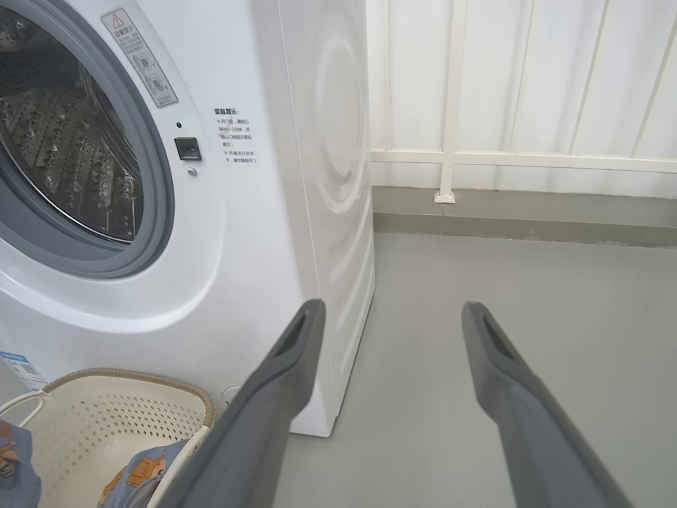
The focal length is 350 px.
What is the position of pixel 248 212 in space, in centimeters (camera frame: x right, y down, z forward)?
(-8.1, -3.9, 32.9)

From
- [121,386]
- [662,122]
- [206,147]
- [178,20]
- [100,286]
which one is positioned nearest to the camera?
[178,20]

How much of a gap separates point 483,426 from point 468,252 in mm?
507

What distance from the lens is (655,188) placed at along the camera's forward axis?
93.2cm

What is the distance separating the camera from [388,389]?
1.921ft

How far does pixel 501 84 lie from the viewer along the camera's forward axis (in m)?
0.87

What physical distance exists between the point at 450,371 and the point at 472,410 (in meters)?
0.08

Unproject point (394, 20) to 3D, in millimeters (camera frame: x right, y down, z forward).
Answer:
(143, -599, 851)

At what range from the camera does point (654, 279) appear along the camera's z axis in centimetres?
71.6

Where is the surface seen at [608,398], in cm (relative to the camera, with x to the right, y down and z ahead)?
(43.9, 23.7, 49.8)

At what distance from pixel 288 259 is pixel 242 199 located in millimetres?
71

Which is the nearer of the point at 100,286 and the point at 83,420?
the point at 100,286

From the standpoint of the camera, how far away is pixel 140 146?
342mm

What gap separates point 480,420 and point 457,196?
0.73 metres

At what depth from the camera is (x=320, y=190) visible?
0.40 meters

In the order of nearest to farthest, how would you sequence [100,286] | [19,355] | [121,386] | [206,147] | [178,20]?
[178,20], [206,147], [100,286], [121,386], [19,355]

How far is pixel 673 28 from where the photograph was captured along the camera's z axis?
2.288ft

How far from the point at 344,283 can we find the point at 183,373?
254 millimetres

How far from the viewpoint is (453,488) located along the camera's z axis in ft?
1.43

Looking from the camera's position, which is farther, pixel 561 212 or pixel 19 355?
pixel 561 212

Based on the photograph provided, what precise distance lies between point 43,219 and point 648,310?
42.49 inches

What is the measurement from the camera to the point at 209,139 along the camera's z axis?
30.2cm

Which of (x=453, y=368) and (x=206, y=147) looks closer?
(x=206, y=147)
